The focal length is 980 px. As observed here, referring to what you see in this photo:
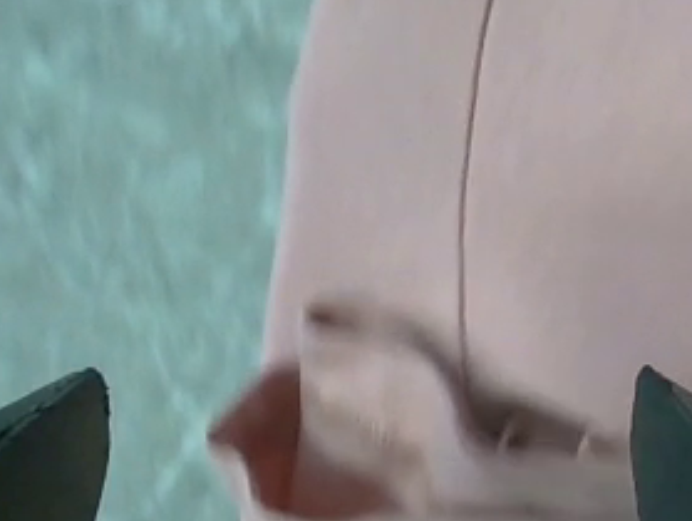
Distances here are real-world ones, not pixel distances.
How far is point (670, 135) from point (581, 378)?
0.167 ft

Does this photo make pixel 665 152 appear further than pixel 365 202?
No

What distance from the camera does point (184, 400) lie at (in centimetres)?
30.6

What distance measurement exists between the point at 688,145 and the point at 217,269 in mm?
157

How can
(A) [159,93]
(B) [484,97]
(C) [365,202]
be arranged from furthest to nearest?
(A) [159,93] > (C) [365,202] > (B) [484,97]

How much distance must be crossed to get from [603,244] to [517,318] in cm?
2.4

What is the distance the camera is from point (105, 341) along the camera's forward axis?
33.9cm

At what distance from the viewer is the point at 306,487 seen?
9.53 inches

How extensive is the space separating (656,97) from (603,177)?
1.8 centimetres

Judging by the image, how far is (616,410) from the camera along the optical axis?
0.188 metres

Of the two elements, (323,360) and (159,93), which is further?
(159,93)

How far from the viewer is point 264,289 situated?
11.09 inches

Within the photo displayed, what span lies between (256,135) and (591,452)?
14.3cm

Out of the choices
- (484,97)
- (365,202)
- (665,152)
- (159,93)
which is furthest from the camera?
(159,93)

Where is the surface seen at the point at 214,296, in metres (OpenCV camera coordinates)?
(-0.039, 0.011, 0.298)

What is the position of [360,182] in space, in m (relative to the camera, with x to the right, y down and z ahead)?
(0.004, -0.018, 0.230)

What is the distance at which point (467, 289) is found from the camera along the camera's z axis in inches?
8.29

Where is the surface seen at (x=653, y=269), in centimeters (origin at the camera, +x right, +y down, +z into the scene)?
(6.0, 0.2, 18.6)

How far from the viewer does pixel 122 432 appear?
1.082 feet

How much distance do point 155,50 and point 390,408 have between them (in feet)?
0.532

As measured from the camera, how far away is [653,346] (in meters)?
0.186

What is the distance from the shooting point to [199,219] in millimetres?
304
